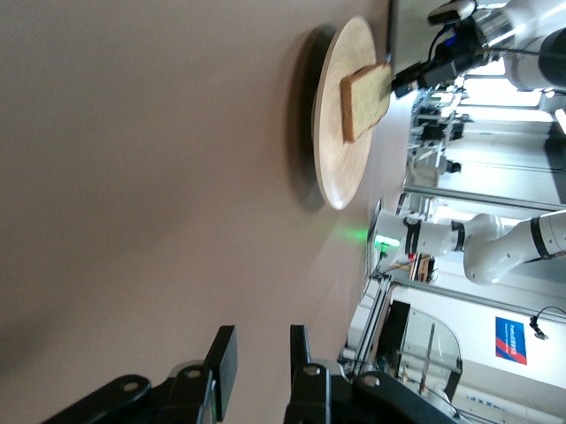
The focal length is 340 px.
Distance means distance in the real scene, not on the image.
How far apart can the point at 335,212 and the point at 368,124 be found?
18.5 centimetres

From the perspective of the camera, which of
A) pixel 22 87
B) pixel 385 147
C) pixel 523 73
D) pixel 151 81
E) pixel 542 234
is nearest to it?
pixel 22 87

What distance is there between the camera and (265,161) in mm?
402

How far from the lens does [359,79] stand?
0.544 meters

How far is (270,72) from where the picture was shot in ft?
1.243

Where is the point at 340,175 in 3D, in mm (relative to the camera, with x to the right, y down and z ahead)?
(97, -72, 611)

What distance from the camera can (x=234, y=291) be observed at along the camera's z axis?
385 mm

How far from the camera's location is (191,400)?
0.099 m

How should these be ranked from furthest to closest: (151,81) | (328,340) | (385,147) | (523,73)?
(385,147) → (328,340) → (523,73) → (151,81)

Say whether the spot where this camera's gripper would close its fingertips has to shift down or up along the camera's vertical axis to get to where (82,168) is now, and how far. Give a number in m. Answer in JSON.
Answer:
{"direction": "up", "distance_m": 0.090}

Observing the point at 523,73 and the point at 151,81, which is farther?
the point at 523,73

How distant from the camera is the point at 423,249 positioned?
1086 mm

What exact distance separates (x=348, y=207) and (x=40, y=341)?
26.28 inches

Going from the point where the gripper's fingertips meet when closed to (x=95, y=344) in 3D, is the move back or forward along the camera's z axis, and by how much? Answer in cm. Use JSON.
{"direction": "forward", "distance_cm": 6.3}

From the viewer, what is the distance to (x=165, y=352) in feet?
0.964

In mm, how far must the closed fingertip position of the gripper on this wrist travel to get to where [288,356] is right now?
455

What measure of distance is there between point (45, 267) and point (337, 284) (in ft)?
2.280

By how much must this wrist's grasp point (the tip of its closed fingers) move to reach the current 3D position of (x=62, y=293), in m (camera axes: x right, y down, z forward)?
(-0.122, -0.016, 0.037)

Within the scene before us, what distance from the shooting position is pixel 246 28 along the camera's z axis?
0.327 m

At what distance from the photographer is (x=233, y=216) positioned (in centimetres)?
35.9

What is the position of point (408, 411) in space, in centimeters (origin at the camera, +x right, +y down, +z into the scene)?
(3.4, 5.4, 9.4)

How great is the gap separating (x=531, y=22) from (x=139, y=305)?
745mm

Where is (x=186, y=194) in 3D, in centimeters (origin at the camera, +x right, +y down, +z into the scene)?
(-8.4, -1.8, 28.8)

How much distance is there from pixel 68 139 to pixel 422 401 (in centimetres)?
21.0

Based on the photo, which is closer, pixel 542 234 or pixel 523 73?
pixel 523 73

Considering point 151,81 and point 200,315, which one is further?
point 200,315

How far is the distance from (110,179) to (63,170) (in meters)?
0.032
